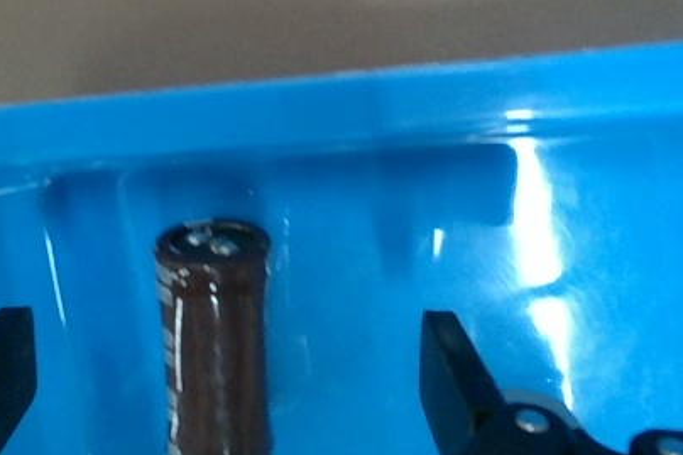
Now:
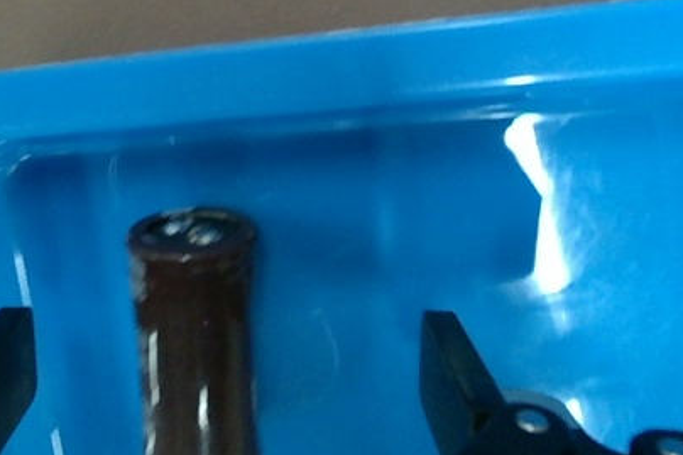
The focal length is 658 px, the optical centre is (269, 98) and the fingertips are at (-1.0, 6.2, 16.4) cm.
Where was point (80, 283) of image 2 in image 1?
[110, 286]
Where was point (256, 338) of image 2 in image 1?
[269, 338]
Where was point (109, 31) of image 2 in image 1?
[137, 64]
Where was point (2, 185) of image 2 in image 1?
[39, 197]
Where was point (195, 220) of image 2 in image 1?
[214, 231]
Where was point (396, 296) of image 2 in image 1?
[399, 299]
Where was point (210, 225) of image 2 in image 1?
[227, 236]
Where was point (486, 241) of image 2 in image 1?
[484, 249]
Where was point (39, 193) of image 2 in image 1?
[73, 204]
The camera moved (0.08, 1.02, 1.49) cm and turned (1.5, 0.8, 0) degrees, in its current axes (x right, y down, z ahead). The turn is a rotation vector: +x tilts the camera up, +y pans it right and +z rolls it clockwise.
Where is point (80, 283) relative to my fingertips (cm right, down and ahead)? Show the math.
Match in image 1: (110, 286)
Lens distortion: small
Without the rotation = (110, 286) rotated by (-1.5, -0.8, 0) degrees = (99, 305)
Shift in y = 305 − 283 = 22 px
Pixels from centre = 305 − 98 = 207 px
Depth = (focal length × move down − pixels from centre × move ahead) ÷ shift = (658 × 1.02 − 207 × 1.49) ÷ 22 = (671.16 − 308.43) ÷ 22 = 362.73 ÷ 22 = 16.5 cm
Right of the camera = (x − centre x) × depth ÷ focal length = (80 − 269) × 16.5 ÷ 658 = -4.7 cm
Down from the camera = (y − centre y) × depth ÷ focal length = (283 − 98) × 16.5 ÷ 658 = 4.6 cm
Offset = (right, down, depth) − fingertips = (-4.7, 4.6, 16.5) − (-1.0, 6.2, 16.4) = (-3.7, -1.6, 0.1) cm
Between the fingers? maybe
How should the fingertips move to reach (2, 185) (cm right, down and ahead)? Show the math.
Match in image 1: (39, 197)
Lens distortion: small
Without the rotation = (39, 197) rotated by (-1.5, -0.8, 0) degrees = (28, 215)
Shift in y = 215 − 185 = 30 px
Pixels from centre = 215 − 98 = 117 px
Depth = (focal length × move down − pixels from centre × move ahead) ÷ shift = (658 × 1.02 − 117 × 1.49) ÷ 30 = (671.16 − 174.33) ÷ 30 = 496.83 ÷ 30 = 16.6 cm
Right of the camera = (x − centre x) × depth ÷ focal length = (2 − 269) × 16.6 ÷ 658 = -6.7 cm
Down from the camera = (y − centre y) × depth ÷ focal length = (185 − 98) × 16.6 ÷ 658 = 2.2 cm
Offset = (right, down, depth) − fingertips = (-6.7, 2.2, 16.6) − (-1.0, 6.2, 16.4) = (-5.7, -4.0, 0.2) cm
Between the fingers? no
